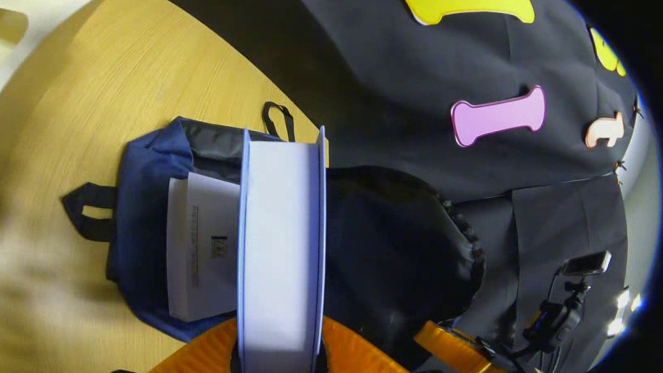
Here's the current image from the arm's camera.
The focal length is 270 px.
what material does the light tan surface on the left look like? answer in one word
wood

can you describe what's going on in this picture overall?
orange gripper fingers are at the bottom of the view, with a thick book held upright by them. behind it there's an open dark bag with another book or booklet in it, on a light wood surface. black fabric with colourful cutout shapes hangs in the background, and a camera-like device on a mount is off to the right.

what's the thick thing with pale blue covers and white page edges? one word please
book

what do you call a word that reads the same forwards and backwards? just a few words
a palindrome

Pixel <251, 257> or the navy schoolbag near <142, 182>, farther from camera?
navy schoolbag near <142, 182>

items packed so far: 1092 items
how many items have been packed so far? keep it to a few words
1092 items

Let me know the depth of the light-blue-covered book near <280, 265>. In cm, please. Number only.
11

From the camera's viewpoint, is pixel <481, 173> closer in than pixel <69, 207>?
no

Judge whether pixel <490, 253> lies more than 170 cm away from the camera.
no

